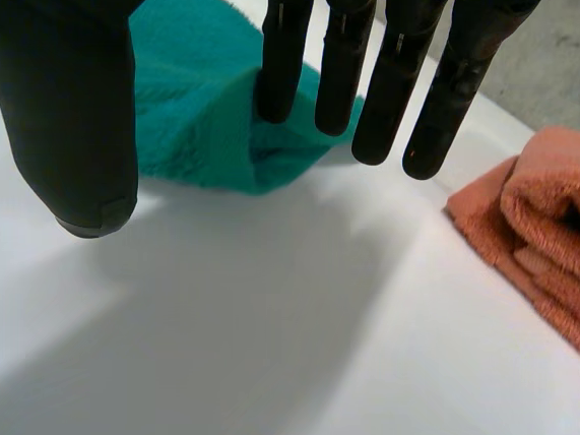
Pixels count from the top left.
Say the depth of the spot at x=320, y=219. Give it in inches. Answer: Depth: 7.6in.
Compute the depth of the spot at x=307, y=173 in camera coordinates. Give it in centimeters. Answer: That's 21.2cm.
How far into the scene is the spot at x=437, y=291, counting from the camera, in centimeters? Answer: Roughly 19.4cm.
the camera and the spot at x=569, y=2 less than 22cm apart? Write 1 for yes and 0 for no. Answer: 0
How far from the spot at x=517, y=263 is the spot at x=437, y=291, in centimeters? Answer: roughly 5.8cm
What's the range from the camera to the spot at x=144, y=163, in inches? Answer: Depth: 6.4in.
